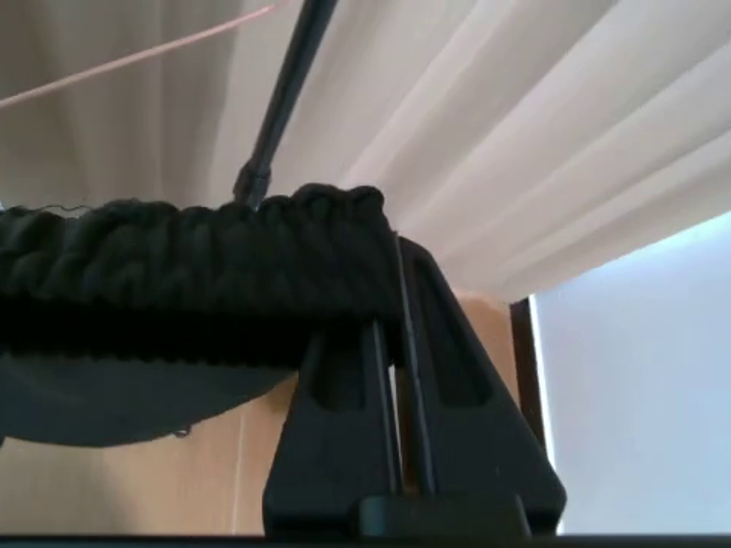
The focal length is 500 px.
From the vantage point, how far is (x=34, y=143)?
78.4 centimetres

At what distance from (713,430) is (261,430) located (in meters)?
0.919

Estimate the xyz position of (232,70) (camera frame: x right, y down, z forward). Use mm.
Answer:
(-170, -260, 622)

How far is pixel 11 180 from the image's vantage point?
34.69 inches

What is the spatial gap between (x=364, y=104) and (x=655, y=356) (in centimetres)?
83.3

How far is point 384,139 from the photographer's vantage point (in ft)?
2.408

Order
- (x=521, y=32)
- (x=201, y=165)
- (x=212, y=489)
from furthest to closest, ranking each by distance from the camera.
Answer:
(x=212, y=489)
(x=201, y=165)
(x=521, y=32)

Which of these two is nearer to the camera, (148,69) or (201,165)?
(148,69)

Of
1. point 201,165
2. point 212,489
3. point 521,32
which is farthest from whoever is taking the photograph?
point 212,489

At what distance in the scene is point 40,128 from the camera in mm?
745

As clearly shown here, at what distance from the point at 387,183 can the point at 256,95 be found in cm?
28.6

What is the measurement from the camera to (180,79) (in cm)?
64.4

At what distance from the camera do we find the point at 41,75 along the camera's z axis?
0.630m

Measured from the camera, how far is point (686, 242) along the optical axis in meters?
1.049

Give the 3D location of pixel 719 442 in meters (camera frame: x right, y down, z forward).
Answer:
(0.638, 0.304, 0.910)

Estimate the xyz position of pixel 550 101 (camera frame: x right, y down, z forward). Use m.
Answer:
(0.242, -0.227, 0.656)

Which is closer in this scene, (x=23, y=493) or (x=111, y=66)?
(x=111, y=66)

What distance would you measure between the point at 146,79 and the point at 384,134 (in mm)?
336

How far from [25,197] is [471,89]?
34.34 inches

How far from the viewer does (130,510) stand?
1.012 metres

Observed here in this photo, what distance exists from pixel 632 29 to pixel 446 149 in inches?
11.26

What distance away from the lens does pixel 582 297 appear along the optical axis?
127.7 centimetres

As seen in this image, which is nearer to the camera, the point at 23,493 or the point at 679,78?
the point at 679,78
